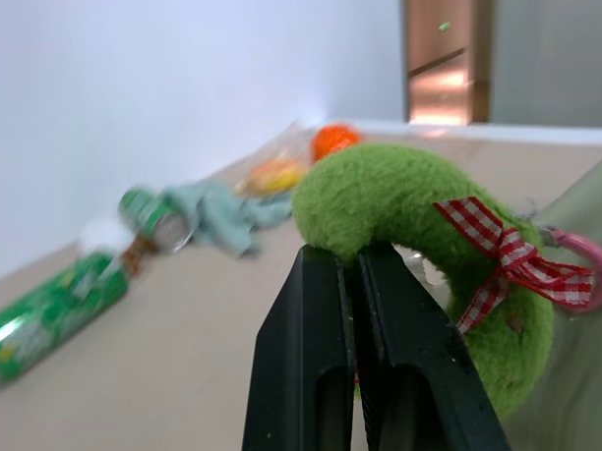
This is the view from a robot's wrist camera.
Straight-line distance, the keychain at pixel (424, 237) to the point at (79, 285): 0.374 m.
Straight-line distance, the point at (107, 293) to the point at (403, 166): 0.382 m.
Straight-line distance, the point at (420, 175) to the point at (382, 228): 0.014 m.
Straight-line distance, the point at (244, 248) to the point at (369, 166): 0.375 m.
The nearer to the camera, of the keychain at pixel (424, 237) and the point at (107, 293), is the keychain at pixel (424, 237).
The scene depth at the point at (369, 166) is 0.085 m.
When the point at (403, 166) and the point at (79, 285) are compared by distance to the camera, the closer is the point at (403, 166).
